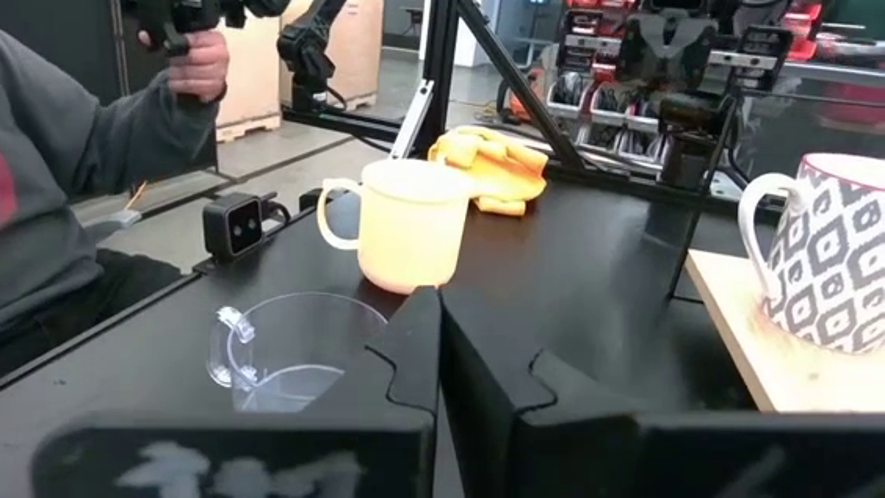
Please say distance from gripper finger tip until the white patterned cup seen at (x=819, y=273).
The gap is 12.3 inches.
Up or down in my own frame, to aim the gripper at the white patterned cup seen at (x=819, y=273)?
It's down.
